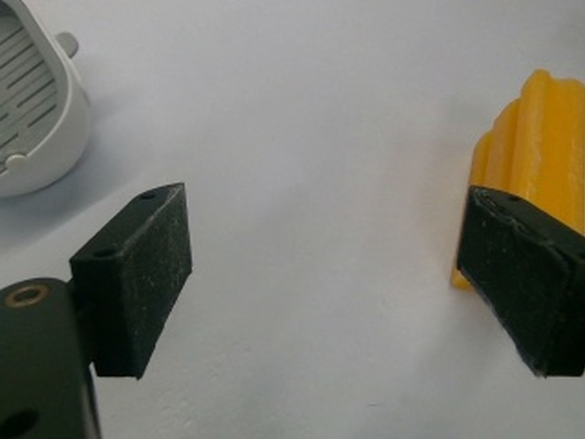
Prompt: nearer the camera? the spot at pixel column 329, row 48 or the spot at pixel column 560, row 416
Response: The spot at pixel column 560, row 416 is nearer.

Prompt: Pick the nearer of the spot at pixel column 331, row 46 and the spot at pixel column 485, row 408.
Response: Should be the spot at pixel column 485, row 408.

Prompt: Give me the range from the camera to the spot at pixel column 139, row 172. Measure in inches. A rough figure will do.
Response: It's 10 in away.

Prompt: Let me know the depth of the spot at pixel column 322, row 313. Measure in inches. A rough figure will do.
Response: 8 in.

